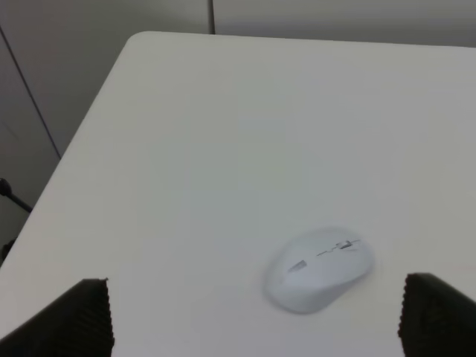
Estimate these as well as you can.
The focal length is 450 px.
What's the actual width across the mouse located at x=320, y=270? I'd put it at 6.5 centimetres.
